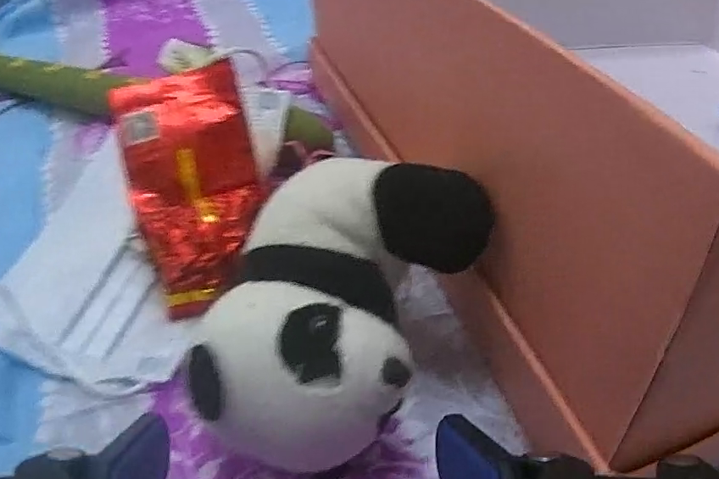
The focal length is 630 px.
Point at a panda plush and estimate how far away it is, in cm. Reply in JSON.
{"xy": [299, 365], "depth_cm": 15.5}
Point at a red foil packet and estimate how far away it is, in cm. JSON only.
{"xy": [196, 189], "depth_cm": 25.2}
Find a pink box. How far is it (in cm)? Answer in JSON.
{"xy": [657, 300], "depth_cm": 11.2}
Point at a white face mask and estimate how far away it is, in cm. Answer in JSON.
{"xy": [78, 308], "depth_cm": 24.3}
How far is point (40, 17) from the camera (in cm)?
46.9
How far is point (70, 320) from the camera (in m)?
0.237
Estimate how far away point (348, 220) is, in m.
0.185
